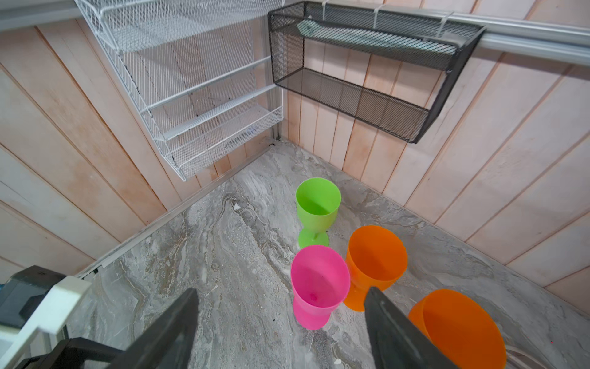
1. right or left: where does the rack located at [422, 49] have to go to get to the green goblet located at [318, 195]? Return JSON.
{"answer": "left"}
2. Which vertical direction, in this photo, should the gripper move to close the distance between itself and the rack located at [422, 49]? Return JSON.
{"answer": "up"}
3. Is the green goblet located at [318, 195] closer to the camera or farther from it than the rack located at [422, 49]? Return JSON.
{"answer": "farther"}
